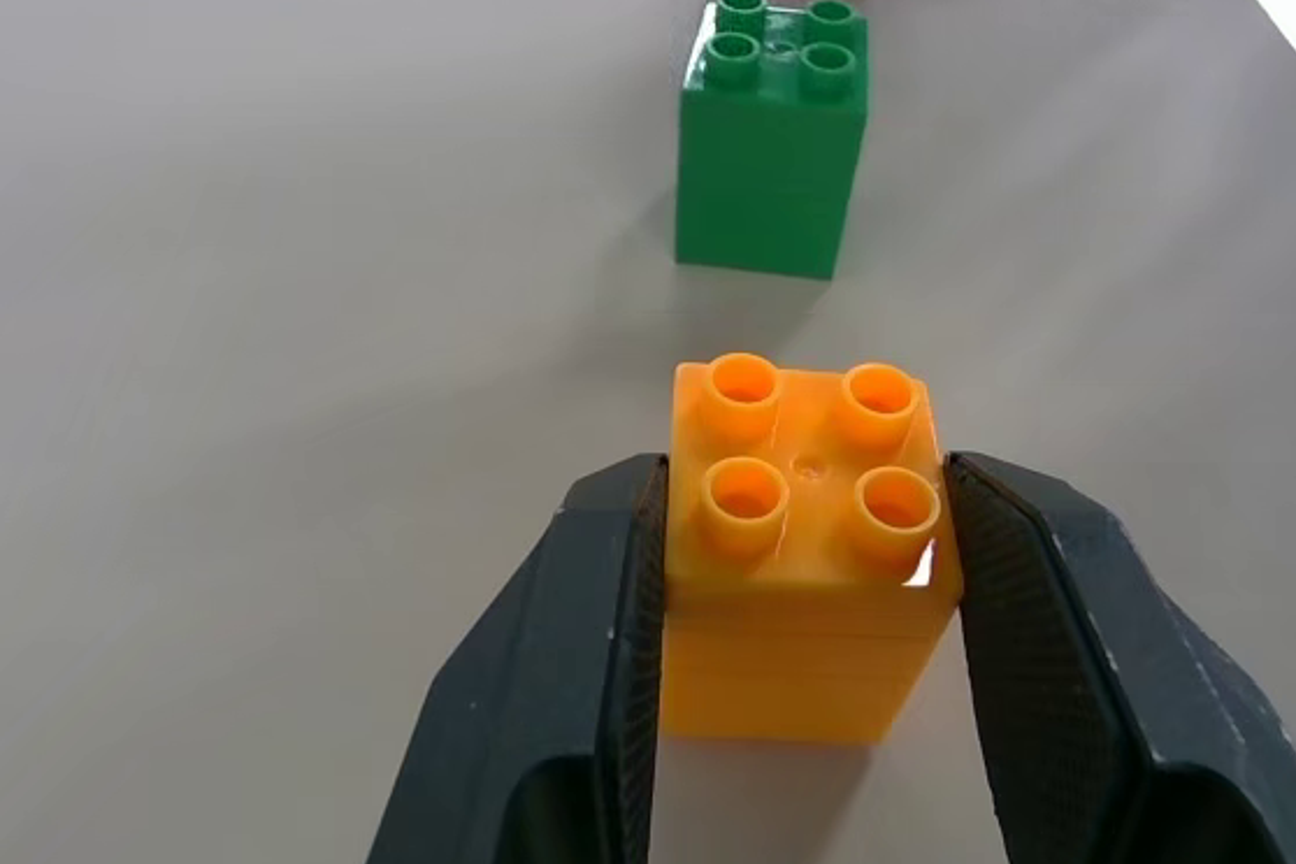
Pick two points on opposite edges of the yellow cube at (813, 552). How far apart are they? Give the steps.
True size ≈ 4.4 cm
Opposite edges: (806, 741), (820, 372)
Size in the image = √((820 - 806)² + (741 - 372)²) = 369 px
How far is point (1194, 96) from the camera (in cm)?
22.4
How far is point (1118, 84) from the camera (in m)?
0.225
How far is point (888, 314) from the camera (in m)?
0.171
